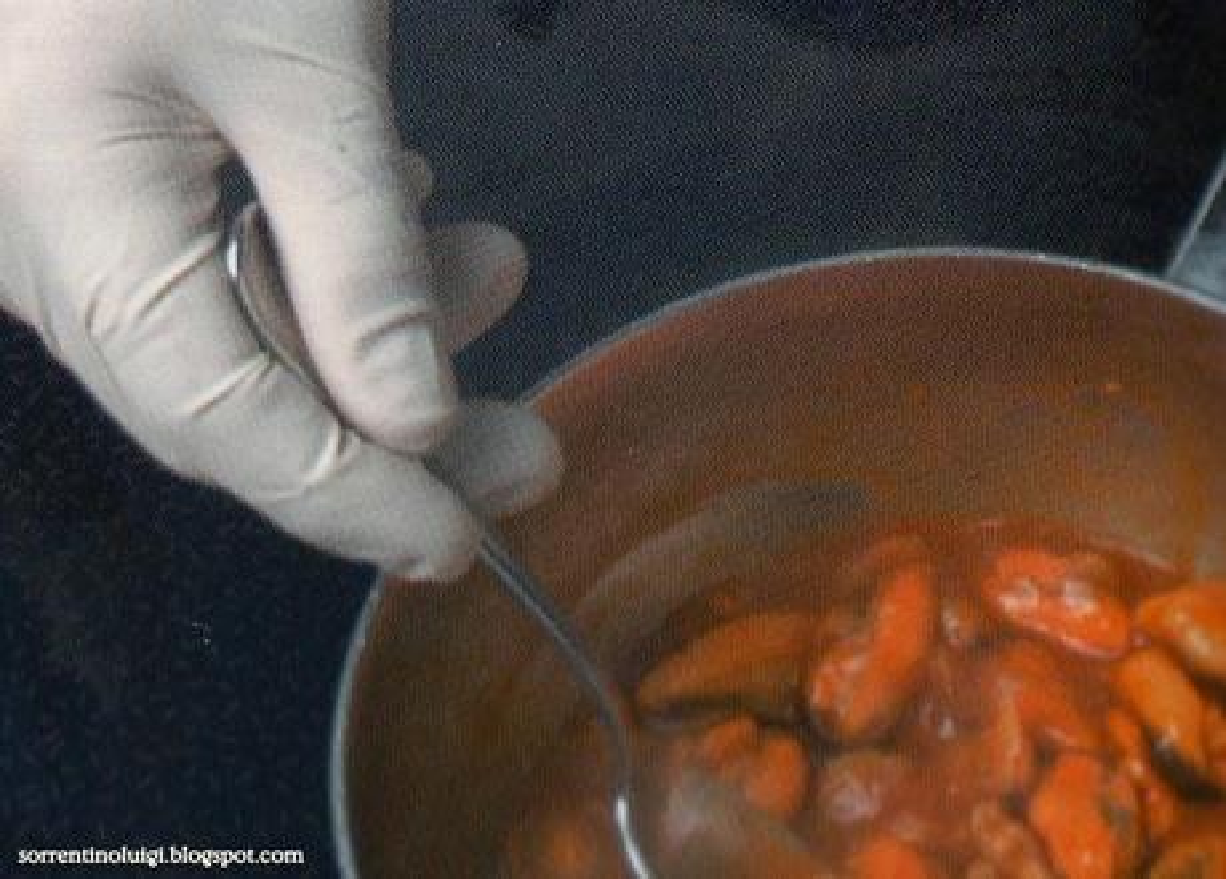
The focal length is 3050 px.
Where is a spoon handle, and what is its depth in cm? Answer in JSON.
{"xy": [553, 627], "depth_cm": 60.2}
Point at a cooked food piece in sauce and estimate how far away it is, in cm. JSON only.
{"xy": [875, 661], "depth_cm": 62.8}
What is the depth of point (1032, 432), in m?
0.663
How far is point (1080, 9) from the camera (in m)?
0.718
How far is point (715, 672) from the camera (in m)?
0.633
